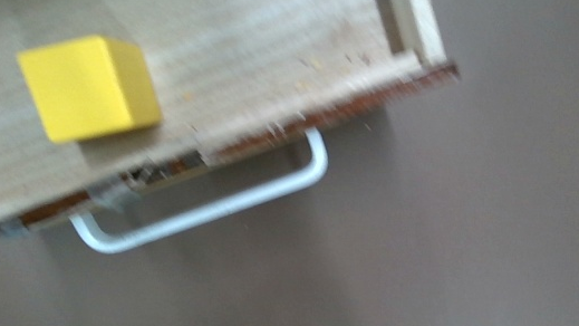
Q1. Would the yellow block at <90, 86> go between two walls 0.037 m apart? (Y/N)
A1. N

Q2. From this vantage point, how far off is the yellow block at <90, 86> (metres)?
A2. Measured from the camera, the yellow block at <90, 86> is 0.236 m away.

